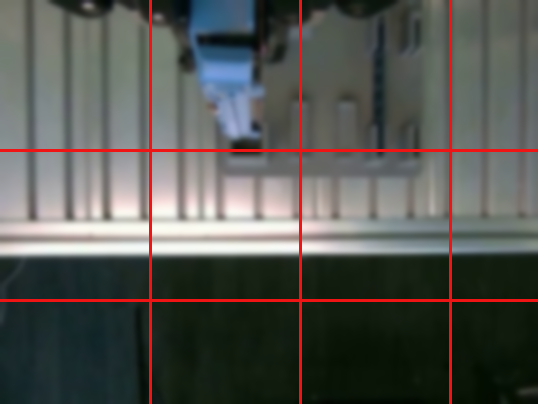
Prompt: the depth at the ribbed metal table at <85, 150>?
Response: 38.6 cm

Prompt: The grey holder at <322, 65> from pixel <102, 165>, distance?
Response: 24.9 cm

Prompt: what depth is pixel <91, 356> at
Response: 119.8 cm

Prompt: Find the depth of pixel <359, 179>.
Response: 39.3 cm

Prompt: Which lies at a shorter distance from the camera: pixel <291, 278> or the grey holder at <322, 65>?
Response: the grey holder at <322, 65>

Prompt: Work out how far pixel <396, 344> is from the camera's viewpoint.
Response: 123.0 cm

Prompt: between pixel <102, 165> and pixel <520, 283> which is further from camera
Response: pixel <520, 283>

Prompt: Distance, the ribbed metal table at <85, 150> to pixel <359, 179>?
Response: 28.7 cm

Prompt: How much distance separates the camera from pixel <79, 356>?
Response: 119.7 cm

